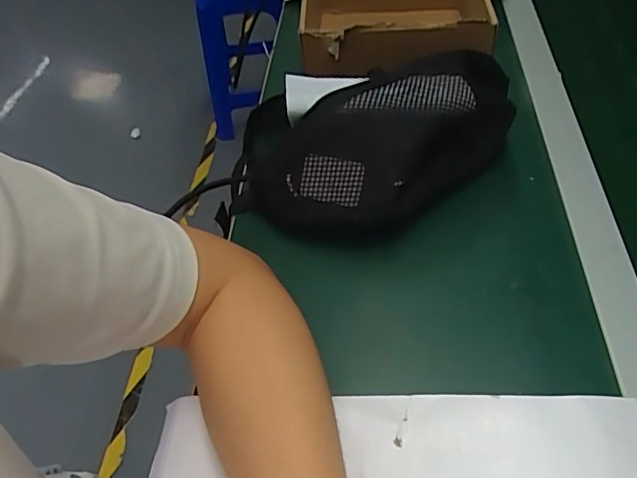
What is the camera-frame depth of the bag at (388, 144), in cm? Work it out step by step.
Opposite edges: (232, 193), (514, 117)
Real span parallel to the image plane ~ 24.3 cm
Span in the image = sqrt((514 - 232)**2 + (193 - 117)**2) = 292 px
Focal length ~ 520 px
Depth = focal length * real span / span in the image = 520 * 24.3 / 292 = 43.3 cm
